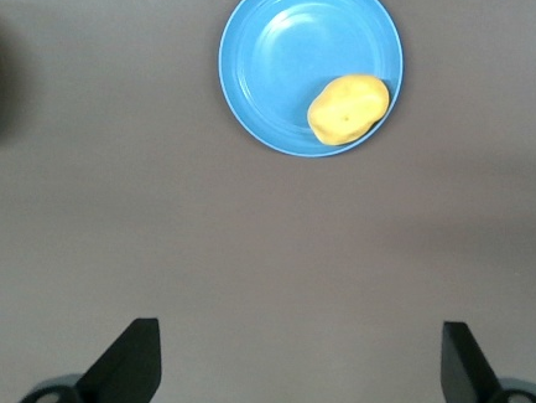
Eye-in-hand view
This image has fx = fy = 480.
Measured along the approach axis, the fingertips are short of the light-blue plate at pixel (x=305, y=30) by 386 mm.
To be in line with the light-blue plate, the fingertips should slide 21 mm to the left.
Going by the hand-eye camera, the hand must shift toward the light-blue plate up.
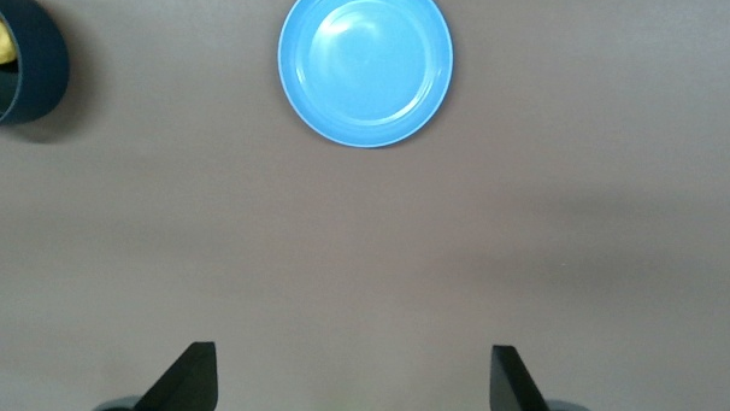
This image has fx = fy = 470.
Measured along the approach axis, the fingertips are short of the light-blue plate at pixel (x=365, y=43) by 405 mm.
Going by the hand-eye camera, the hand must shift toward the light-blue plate up.
